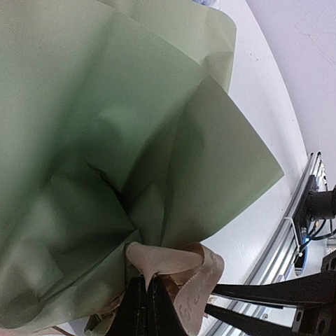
(1) If you measured from the camera, would the paper located at column 71, row 140 or the spot at column 316, row 189 be closer?
A) the spot at column 316, row 189
B) the paper located at column 71, row 140
Solution: B
(2) If you measured from the camera, would the spot at column 61, row 66 or the ribbon located at column 165, row 262 be closer?
A) the ribbon located at column 165, row 262
B) the spot at column 61, row 66
Solution: B
(3) If you measured from the camera, would the spot at column 24, row 207 or the spot at column 83, row 17 be closer?
A) the spot at column 24, row 207
B) the spot at column 83, row 17
Solution: B
(4) If you measured from the camera, would the spot at column 121, row 33 or the spot at column 232, row 124 be closer?
A) the spot at column 232, row 124
B) the spot at column 121, row 33
Solution: B
(5) camera to the spot at column 8, row 283 distance pls
A) 14 cm
B) 8 cm
Solution: B
